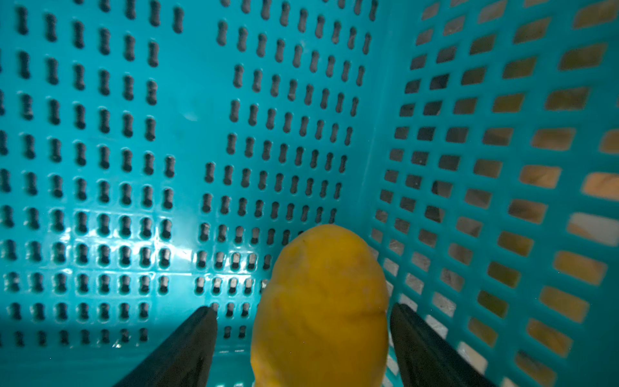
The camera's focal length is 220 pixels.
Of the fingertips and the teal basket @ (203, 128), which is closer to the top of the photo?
the teal basket @ (203, 128)
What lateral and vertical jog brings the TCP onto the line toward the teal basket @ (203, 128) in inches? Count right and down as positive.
-2.0, -2.6
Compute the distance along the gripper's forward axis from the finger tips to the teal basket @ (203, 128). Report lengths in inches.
1.7
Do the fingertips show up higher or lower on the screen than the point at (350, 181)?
lower
